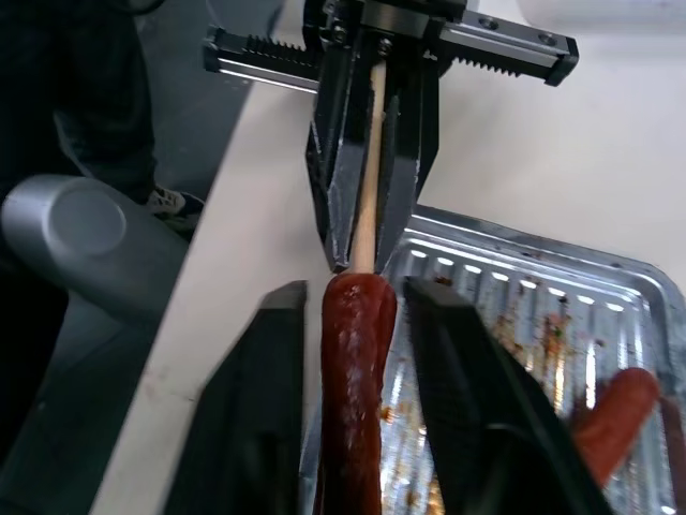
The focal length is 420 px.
Q1. Find which of the spot at pixel <493, 302> and the reddish-brown sausage at pixel <352, 374> lies farther from the camera.
A1. the spot at pixel <493, 302>

Q2. Measure the straight-line distance from the spot at pixel <330, 212> to the reddish-brown sausage at pixel <352, 374>. Measure in mm. Roughly is fine.
A2. 40 millimeters

Q3. Find the difference in distance from the camera, the spot at pixel <158, 469> versus the spot at pixel <568, 50>. Measure in mm. Roughly is fine.
A3. 21 millimeters

